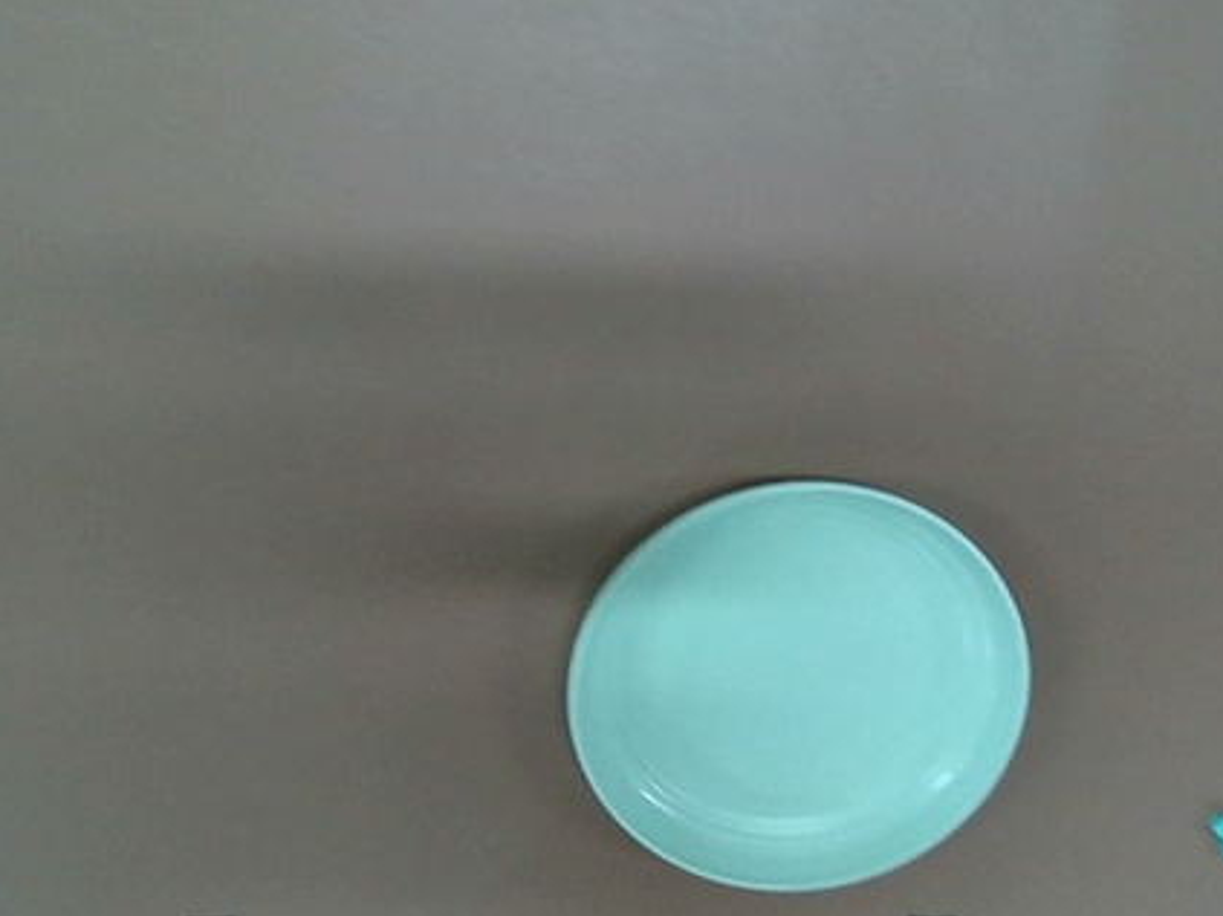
<question>the green plate at (802, 666) how wide</question>
<answer>197 millimetres</answer>
<question>What's the distance from my viewpoint to the green plate at (802, 666)?</question>
<answer>498 millimetres</answer>
